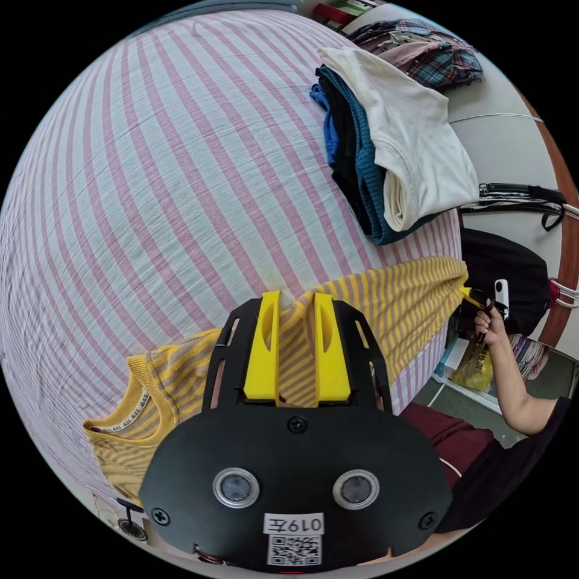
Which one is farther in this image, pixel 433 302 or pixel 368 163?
pixel 433 302

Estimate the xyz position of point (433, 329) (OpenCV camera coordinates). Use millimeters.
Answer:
(270, 68, 251)

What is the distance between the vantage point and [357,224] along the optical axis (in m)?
0.16

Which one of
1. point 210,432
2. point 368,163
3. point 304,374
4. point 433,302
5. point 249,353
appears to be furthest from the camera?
point 433,302

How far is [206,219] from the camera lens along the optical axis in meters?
0.11

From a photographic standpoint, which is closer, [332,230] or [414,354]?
[332,230]

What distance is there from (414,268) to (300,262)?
0.17 metres

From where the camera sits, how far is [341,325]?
3.57 inches

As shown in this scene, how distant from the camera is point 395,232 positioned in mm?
131

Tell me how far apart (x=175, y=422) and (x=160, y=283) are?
0.502 ft

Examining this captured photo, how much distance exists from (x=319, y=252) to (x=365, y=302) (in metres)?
0.07

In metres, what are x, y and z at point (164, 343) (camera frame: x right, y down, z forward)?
(-0.108, 0.042, 0.116)

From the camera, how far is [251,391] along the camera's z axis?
62mm

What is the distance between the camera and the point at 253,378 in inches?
2.60

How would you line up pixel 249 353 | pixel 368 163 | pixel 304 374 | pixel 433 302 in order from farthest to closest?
pixel 433 302
pixel 304 374
pixel 368 163
pixel 249 353

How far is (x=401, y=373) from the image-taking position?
251mm

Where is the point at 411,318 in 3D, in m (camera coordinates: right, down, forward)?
(0.176, 0.036, 0.212)

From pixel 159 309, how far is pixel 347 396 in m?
0.14

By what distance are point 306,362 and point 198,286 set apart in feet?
0.41

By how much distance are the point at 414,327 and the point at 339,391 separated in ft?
0.74

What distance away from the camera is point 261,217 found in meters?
0.12

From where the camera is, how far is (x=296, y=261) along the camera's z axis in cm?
14.4

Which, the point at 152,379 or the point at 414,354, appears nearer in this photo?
the point at 152,379
